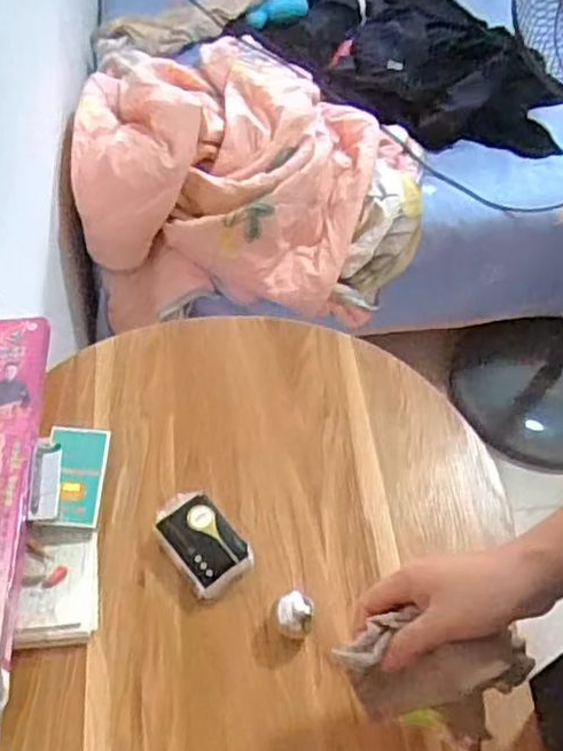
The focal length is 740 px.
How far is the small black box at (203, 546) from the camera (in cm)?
65.2
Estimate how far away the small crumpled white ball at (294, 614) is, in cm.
61.1
